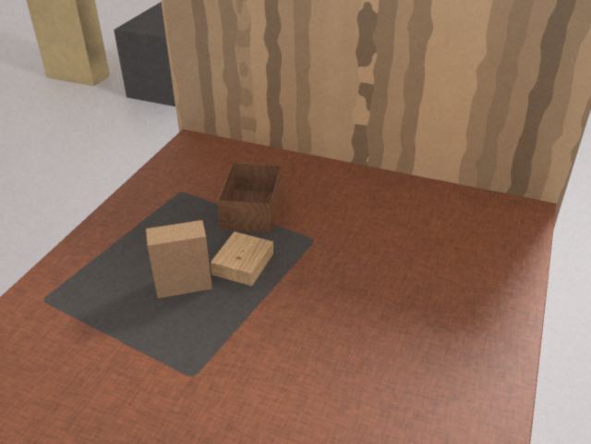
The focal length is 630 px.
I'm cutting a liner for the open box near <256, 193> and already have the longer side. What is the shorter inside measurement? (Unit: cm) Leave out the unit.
10
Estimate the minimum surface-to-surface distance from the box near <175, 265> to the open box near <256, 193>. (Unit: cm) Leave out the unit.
13
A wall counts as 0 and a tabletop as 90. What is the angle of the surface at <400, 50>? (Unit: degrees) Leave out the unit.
0
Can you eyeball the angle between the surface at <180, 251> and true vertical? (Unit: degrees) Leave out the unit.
0
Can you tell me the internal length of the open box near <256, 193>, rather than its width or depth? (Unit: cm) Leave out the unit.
14
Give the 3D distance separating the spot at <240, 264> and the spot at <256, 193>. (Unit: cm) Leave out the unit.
27
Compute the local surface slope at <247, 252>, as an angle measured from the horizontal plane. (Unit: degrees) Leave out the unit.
0
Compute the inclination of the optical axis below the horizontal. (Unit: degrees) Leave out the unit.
37
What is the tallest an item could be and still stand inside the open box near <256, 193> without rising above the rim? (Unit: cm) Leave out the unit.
7
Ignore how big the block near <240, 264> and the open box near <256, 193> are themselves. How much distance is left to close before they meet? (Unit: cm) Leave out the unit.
4
